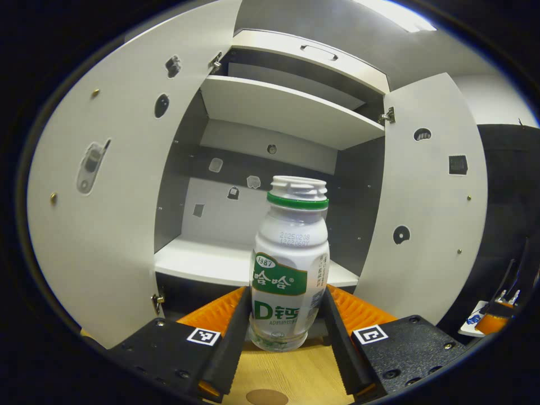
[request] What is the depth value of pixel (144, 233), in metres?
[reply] The depth is 0.241 metres.
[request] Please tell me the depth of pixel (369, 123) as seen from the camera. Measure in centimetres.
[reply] That's 37.4 centimetres.
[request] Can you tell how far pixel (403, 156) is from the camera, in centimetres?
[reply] The depth is 31.7 centimetres.
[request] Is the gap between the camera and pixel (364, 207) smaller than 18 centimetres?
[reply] no
